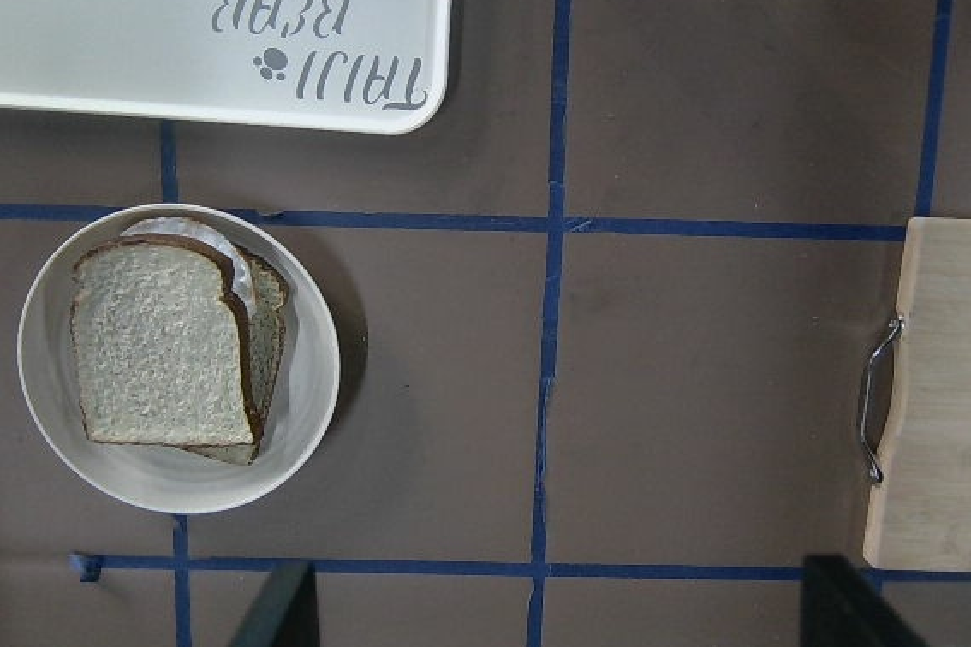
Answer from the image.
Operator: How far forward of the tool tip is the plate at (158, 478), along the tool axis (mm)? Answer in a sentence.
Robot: In the pointing direction, the distance still to close between the jaws and the plate at (158, 478) is 346mm.
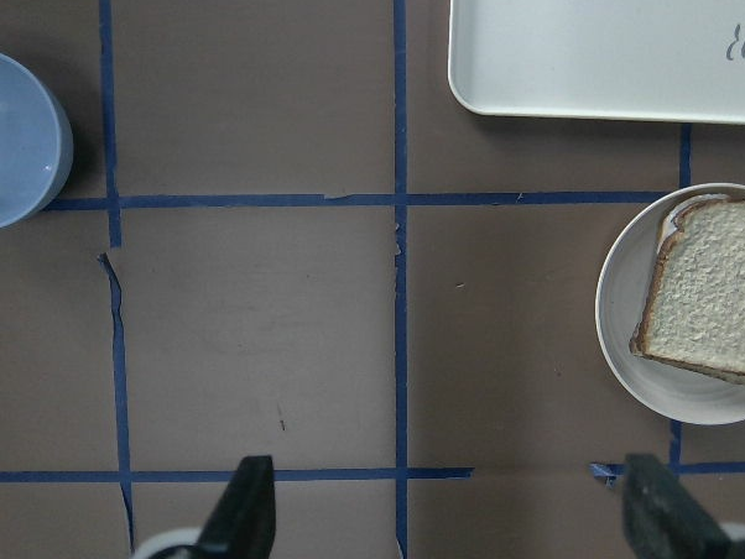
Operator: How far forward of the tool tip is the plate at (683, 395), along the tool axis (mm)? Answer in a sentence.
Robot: In the pointing direction, the distance still to close between the jaws and the plate at (683, 395) is 320mm.
